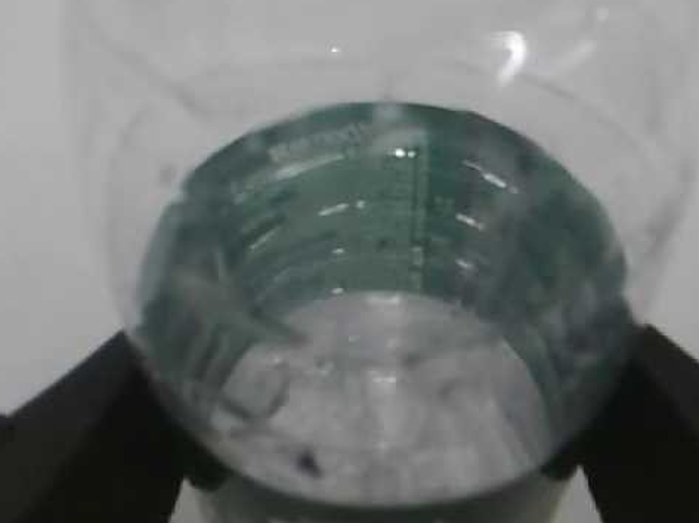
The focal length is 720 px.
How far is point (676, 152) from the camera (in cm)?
22.7
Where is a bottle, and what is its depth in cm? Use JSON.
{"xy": [389, 81], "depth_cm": 25.2}
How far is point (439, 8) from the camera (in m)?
0.287
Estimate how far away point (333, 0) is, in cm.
28.9
